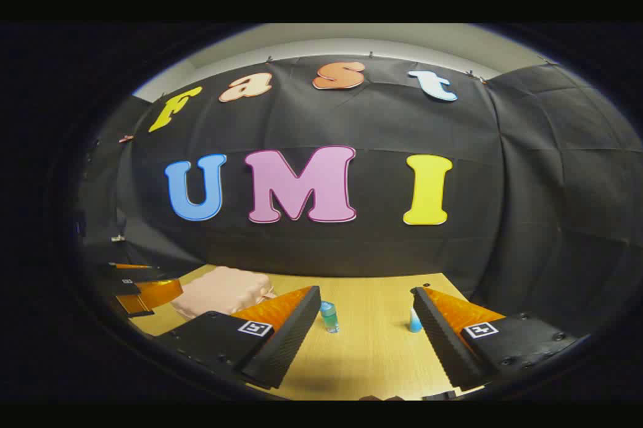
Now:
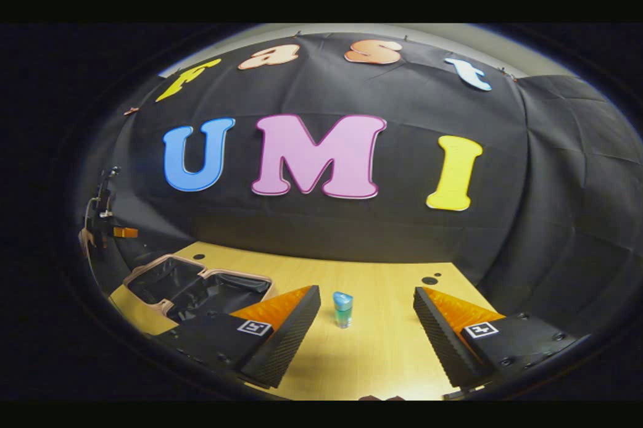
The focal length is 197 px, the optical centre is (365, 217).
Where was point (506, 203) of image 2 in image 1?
[487, 210]
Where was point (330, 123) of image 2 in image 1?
[306, 156]
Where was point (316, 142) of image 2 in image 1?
[297, 174]
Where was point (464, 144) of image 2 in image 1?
[432, 161]
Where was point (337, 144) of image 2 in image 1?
[314, 175]
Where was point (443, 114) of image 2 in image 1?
[409, 133]
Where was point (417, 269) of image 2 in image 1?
[407, 280]
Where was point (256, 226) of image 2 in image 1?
[256, 250]
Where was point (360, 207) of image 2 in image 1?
[344, 228]
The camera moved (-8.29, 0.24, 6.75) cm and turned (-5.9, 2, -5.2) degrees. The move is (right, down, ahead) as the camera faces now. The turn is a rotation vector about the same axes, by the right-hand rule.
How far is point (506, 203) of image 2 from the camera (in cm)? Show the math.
Match in image 1: (487, 210)
Lens distortion: too large to triangulate
Estimated depth ≈ 64.6 cm
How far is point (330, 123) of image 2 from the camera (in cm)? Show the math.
Match in image 1: (306, 156)
Lens distortion: too large to triangulate
Estimated depth ≈ 49.3 cm
